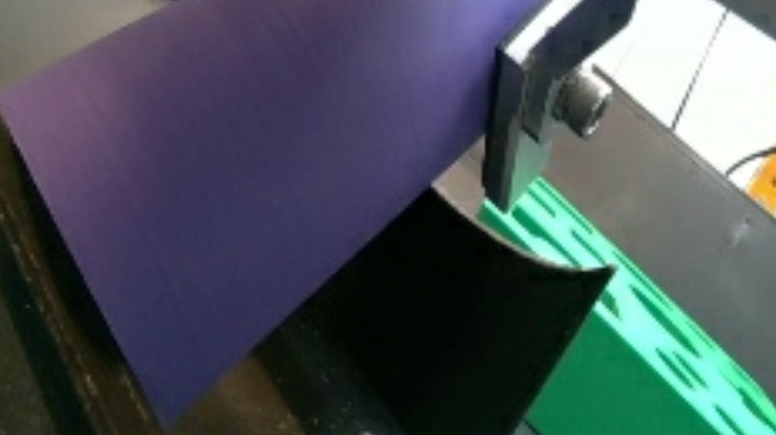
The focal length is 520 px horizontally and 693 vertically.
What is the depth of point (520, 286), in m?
0.142
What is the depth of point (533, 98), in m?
0.116
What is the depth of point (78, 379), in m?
0.069
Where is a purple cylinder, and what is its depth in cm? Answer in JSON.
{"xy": [209, 162], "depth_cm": 8.6}
